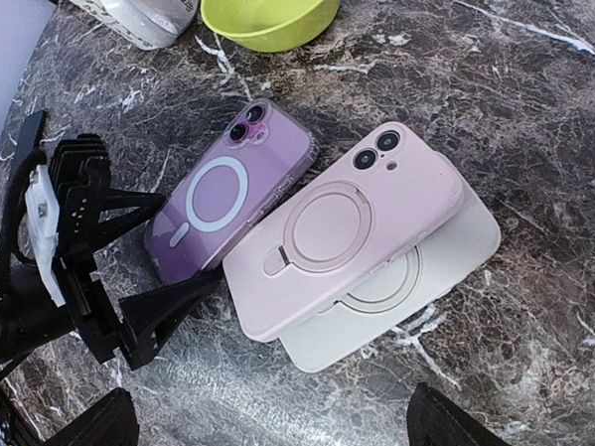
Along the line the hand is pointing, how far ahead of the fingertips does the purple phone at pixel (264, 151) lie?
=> Around 0.164 m forward.
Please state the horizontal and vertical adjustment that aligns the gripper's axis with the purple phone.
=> Approximately 0.006 m left and 0.044 m up.
